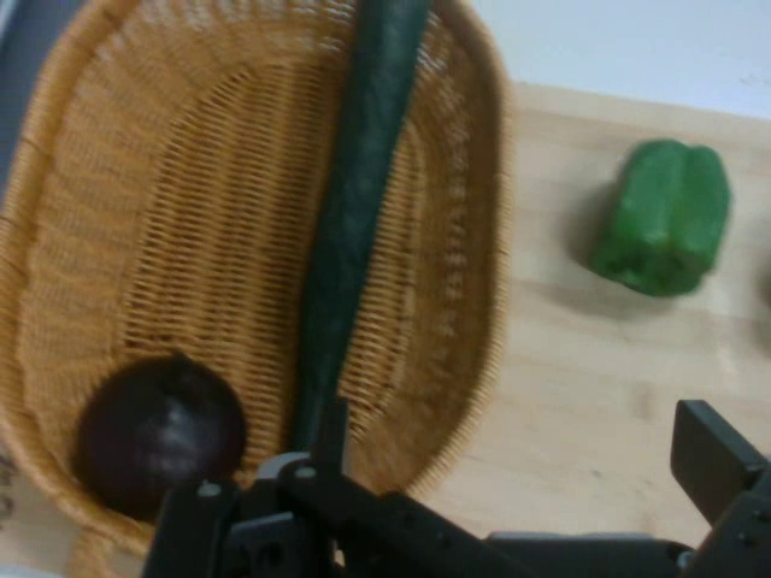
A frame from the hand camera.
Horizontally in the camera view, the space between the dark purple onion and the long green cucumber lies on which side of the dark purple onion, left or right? right
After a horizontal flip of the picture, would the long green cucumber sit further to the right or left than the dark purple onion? left
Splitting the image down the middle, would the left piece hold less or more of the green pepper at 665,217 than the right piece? less
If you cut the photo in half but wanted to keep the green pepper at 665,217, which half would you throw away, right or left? left
